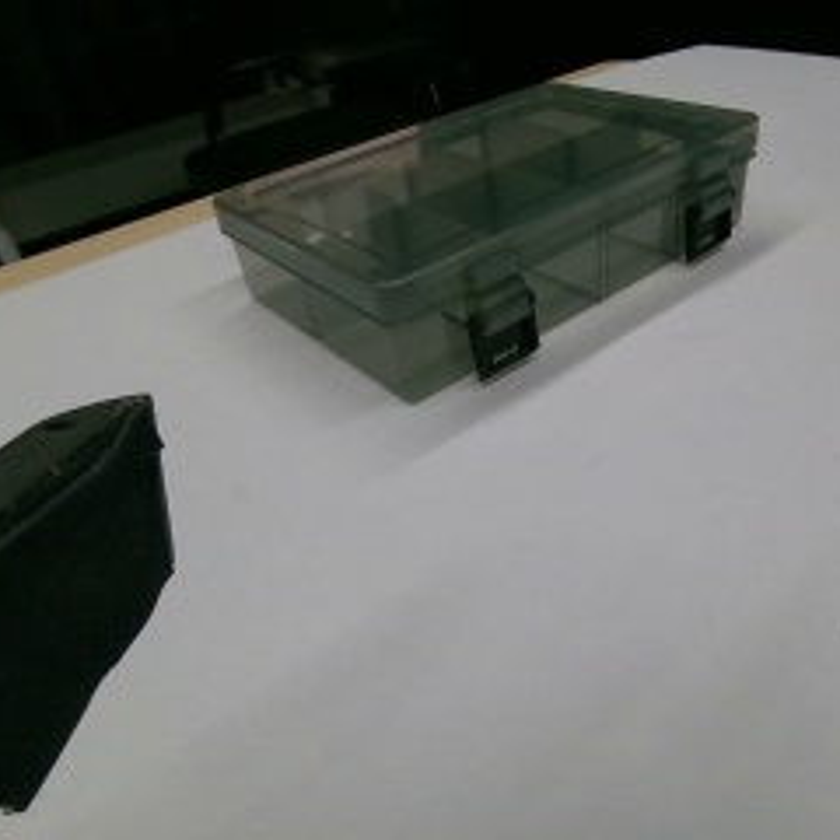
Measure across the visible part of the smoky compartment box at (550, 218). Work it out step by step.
True span ≈ 21.3 cm
Opposite edges: (278, 311), (755, 149)
Span in pixels = √((755 - 278)² + (311 - 149)²) = 504 px
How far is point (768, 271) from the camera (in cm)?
31.7
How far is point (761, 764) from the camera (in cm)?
15.4
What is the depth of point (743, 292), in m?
0.305
